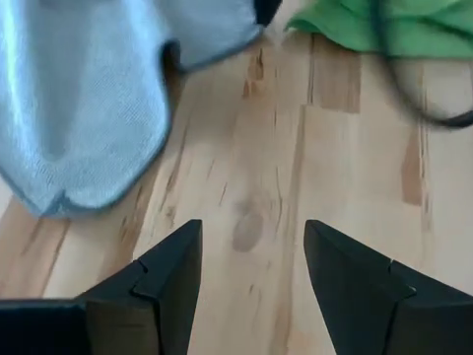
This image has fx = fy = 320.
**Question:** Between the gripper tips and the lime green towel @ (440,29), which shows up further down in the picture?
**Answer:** The gripper tips are further down in the picture.

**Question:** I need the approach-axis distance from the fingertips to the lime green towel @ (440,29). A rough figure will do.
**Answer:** It's 18cm.

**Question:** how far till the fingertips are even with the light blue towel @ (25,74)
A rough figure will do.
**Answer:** Looks like 13cm.

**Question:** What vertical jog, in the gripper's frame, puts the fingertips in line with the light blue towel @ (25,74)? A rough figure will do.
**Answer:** Go 5cm up.

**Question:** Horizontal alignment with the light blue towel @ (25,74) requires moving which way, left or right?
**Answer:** left

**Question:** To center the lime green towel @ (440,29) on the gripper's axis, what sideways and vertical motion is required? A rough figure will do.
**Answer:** The gripper should go 16cm to the right and 8cm up.

